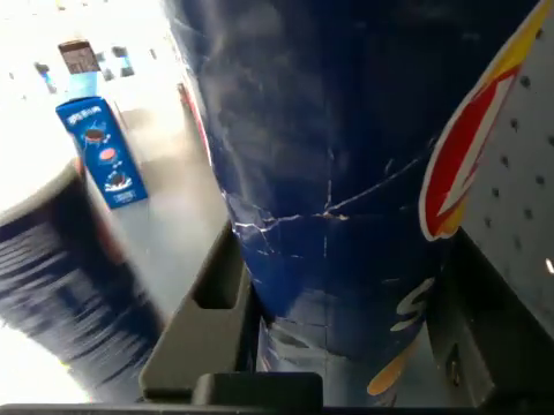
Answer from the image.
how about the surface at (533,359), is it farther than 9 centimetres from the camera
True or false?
False

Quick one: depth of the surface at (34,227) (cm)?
About 14.7 centimetres from the camera.

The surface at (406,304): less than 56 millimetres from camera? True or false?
False

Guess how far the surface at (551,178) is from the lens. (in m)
0.195 metres or so.

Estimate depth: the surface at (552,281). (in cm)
21.9 centimetres, roughly.

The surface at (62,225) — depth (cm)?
The camera is 15.4 centimetres from the surface at (62,225).

